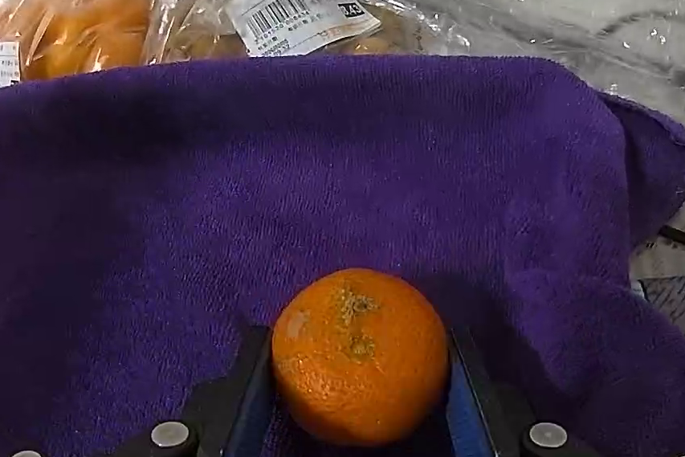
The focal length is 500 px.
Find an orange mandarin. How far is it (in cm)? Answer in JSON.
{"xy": [359, 366], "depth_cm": 9.7}
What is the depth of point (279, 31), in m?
0.174
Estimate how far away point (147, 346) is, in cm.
13.5
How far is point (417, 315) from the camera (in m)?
0.105
